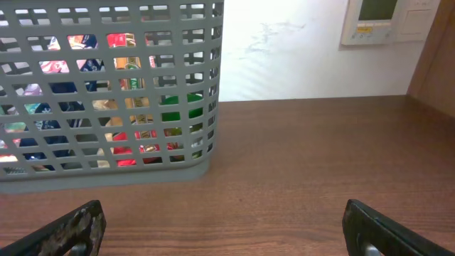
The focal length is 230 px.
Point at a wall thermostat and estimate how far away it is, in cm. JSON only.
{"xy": [372, 20], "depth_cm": 54.1}
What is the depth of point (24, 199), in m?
0.328
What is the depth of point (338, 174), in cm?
36.4
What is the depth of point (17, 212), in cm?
30.9
